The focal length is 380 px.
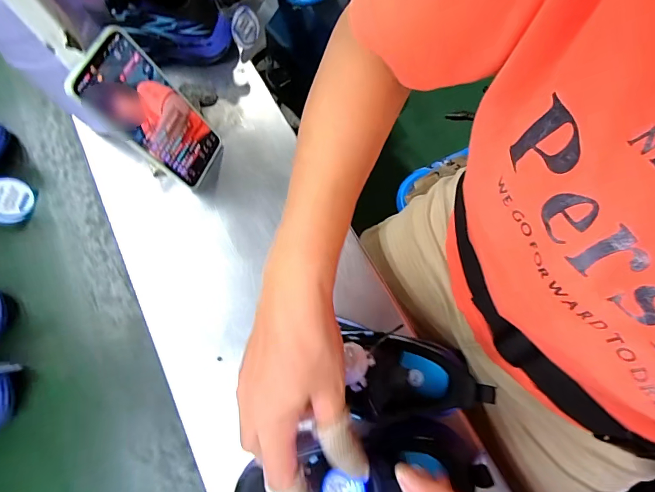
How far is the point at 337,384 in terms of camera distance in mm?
237

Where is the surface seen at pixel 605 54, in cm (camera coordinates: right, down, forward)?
(10.9, -7.5, 14.1)

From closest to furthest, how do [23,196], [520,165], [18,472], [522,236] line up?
[520,165], [522,236], [18,472], [23,196]

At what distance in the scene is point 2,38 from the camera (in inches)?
13.64

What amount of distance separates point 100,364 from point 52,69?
12.04 inches

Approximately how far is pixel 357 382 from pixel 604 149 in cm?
20.9

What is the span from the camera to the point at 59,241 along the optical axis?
1.553ft

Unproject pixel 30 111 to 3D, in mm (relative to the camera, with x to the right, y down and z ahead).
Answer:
(-402, -183, 536)

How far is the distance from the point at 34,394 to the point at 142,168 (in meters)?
0.269

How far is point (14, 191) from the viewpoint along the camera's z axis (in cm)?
47.9

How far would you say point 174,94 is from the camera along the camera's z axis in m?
0.399

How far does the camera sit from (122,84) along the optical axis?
35.9 centimetres

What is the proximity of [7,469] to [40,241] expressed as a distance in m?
0.240

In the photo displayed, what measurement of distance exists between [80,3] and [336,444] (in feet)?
1.463

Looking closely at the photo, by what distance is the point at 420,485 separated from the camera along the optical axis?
23.1 centimetres

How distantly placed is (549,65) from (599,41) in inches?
0.85

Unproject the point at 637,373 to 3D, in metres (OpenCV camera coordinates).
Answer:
(0.161, 0.066, 0.192)

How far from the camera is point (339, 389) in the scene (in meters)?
0.239

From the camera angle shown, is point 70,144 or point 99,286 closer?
point 99,286

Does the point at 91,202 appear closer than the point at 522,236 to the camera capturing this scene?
No

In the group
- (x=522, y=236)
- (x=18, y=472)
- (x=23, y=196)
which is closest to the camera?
(x=522, y=236)

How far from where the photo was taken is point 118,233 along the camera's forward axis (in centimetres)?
46.3
